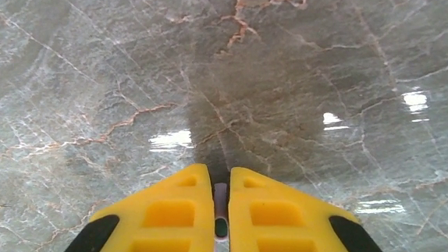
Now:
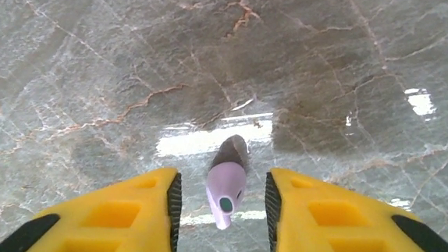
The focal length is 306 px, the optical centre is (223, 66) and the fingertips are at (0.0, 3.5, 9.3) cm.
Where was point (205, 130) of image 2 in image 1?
[196, 152]
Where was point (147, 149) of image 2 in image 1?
[134, 169]
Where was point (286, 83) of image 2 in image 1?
[285, 105]
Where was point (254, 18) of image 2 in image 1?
[251, 33]
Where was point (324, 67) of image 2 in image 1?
[327, 88]
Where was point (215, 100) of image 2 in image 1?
[206, 120]
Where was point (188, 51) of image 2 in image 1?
[177, 68]
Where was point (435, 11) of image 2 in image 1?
out of view
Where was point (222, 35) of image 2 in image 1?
[215, 51]
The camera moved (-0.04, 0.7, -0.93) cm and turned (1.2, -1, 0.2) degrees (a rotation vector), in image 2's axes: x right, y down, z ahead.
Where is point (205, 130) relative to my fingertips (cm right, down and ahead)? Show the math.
In image 1: (196, 152)
Lens distortion: small
With the camera's turn undone = (196, 152) rotated by (-1.2, 1, -0.2) degrees = (202, 159)
Shift in y = 159 - 130 = 29 px
Pixels from centre = 159 - 66 = 93 px
Depth = (focal length * move down - pixels from centre * move ahead) / shift = (306 * 0.7 - 93 * (-0.93)) / 29 = (214.2 - (-86.49)) / 29 = 300.69 / 29 = 10.4 cm
Right of the camera = (x - centre x) * depth / focal length = (205 - 223) * 10.4 / 306 = -0.6 cm
Down from the camera = (y - centre y) * depth / focal length = (130 - 66) * 10.4 / 306 = 2.2 cm
From the fingertips = (right, down, depth) - fingertips = (-0.6, 2.2, 10.4) - (0.0, 3.5, 9.3) = (-0.6, -1.3, 1.1) cm
If I closed now, would that point be between the fingertips? maybe
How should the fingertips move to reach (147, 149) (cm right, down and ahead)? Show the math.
In image 1: (134, 169)
Lens distortion: small
With the camera's turn undone = (134, 169) rotated by (-1.2, 1, -0.2) degrees = (140, 176)
Shift in y = 176 - 149 = 27 px
Pixels from centre = 176 - 66 = 110 px
Depth = (focal length * move down - pixels from centre * move ahead) / shift = (306 * 0.7 - 110 * (-0.93)) / 27 = (214.2 - (-102.3)) / 27 = 316.5 / 27 = 11.7 cm
Right of the camera = (x - centre x) * depth / focal length = (147 - 223) * 11.7 / 306 = -2.9 cm
Down from the camera = (y - centre y) * depth / focal length = (149 - 66) * 11.7 / 306 = 3.2 cm
From the fingertips = (right, down, depth) - fingertips = (-2.9, 3.2, 11.7) - (0.0, 3.5, 9.3) = (-2.9, -0.3, 2.4) cm
If I closed now, would that point be between the fingertips? no
